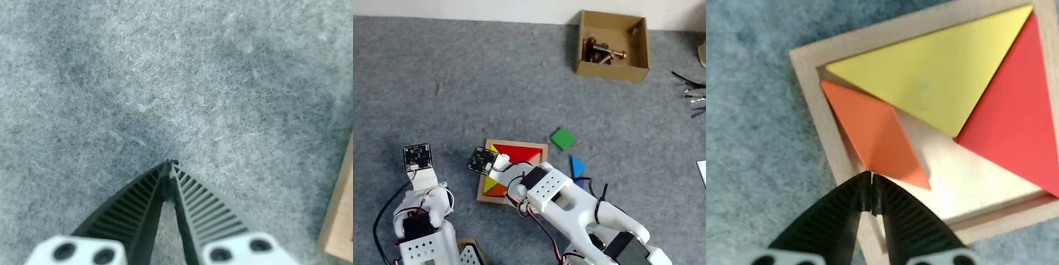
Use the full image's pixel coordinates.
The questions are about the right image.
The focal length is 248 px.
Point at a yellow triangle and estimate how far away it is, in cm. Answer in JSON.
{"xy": [938, 82], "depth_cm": 11.3}
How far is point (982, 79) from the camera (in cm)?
11.4
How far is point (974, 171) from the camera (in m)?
0.132
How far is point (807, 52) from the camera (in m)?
0.108
